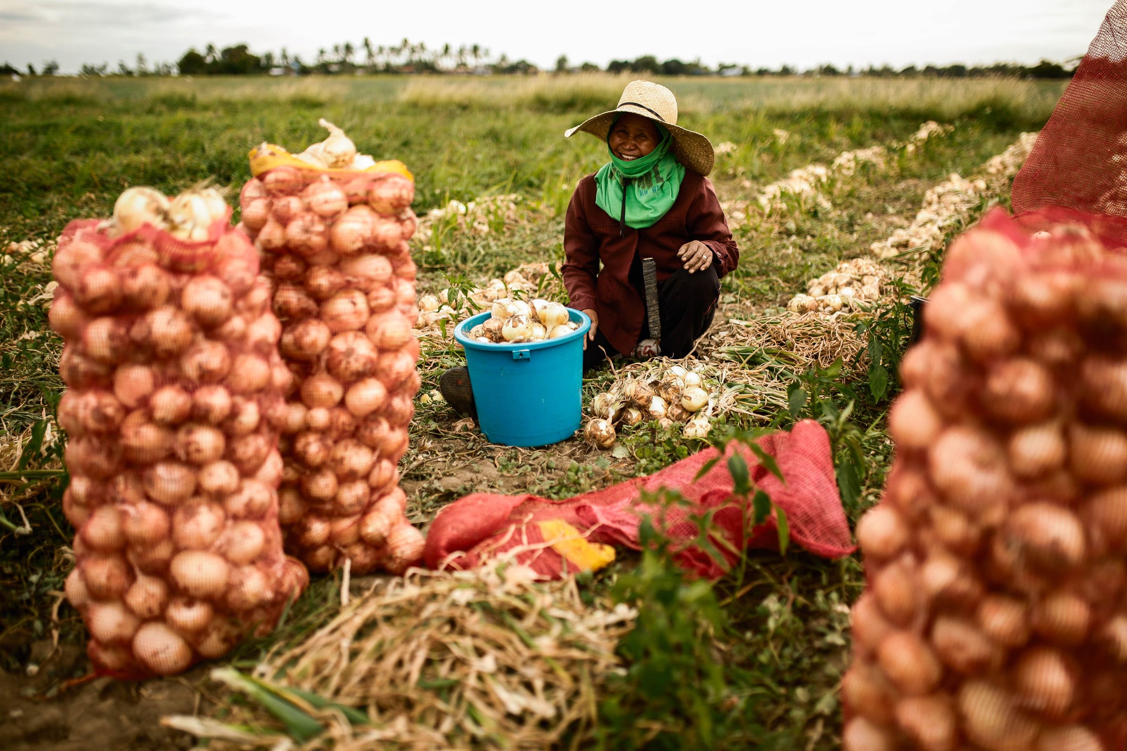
Lengthwise, the red mesh sack of onions at x=172, y=435 comes in at around 0.74 m.
The red mesh sack of onions at x=172, y=435 is roughly 0.32 m across.
By my estimate, the blue plastic bucket at x=527, y=385 is 2.12 m from the camera.
Measured across, the blue plastic bucket at x=527, y=385 comes to 0.35 m.
From the camera's viewpoint, the farther of the red mesh sack of onions at x=172, y=435 and the straw wide-brim hat at x=657, y=113 is the straw wide-brim hat.
The woman farmer at x=639, y=232 measures 0.49 m across.
